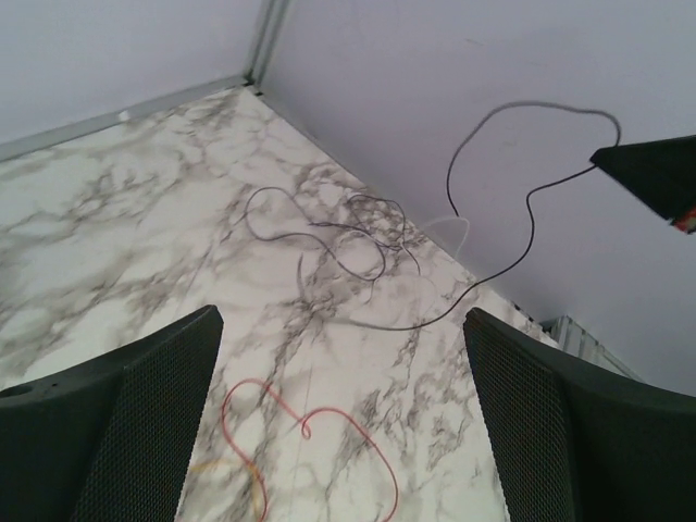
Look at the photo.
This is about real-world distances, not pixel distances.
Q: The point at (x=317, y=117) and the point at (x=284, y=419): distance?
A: Approximately 57.2 cm.
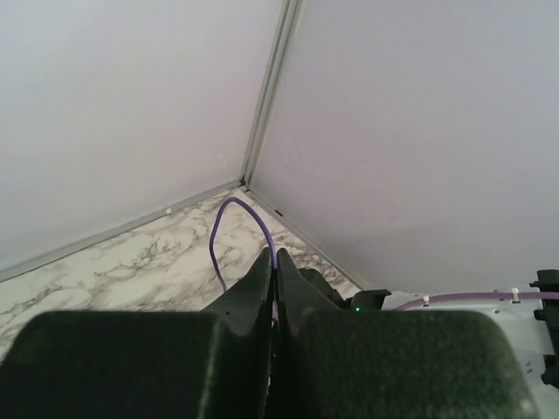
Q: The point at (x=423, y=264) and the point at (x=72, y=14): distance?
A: Approximately 83.7 cm.
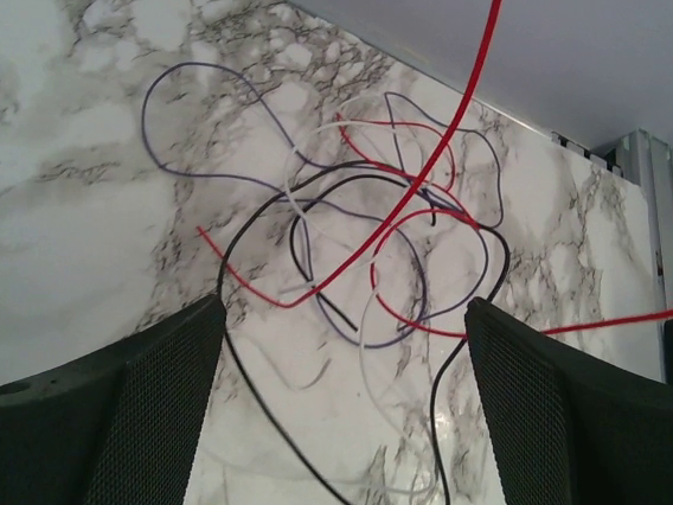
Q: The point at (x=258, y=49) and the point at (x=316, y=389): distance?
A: Approximately 24.8 cm.
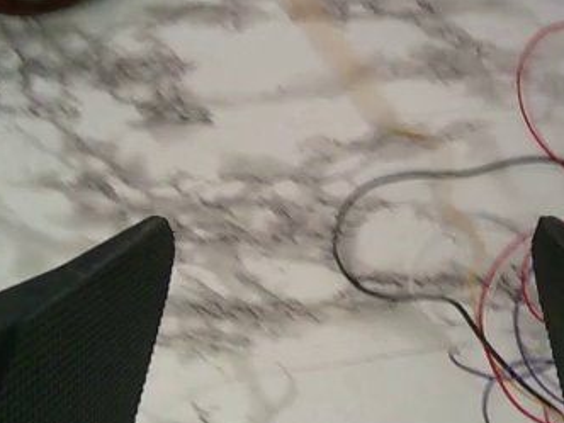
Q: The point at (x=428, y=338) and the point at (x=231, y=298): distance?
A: Approximately 13.3 cm.
